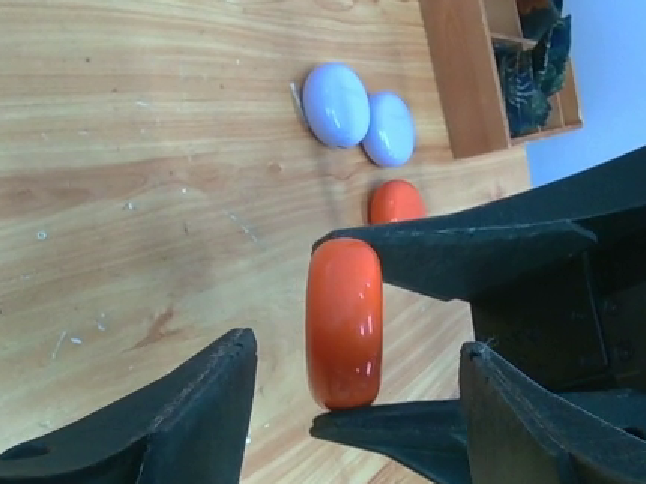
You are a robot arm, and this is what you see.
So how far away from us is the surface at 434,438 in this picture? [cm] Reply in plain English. The surface at 434,438 sits 15.1 centimeters from the camera.
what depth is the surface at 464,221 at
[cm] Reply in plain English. Measured from the camera, the surface at 464,221 is 17.8 centimeters away.
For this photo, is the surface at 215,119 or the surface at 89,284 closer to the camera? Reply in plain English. Of the surface at 215,119 and the surface at 89,284, the camera is closer to the surface at 89,284.
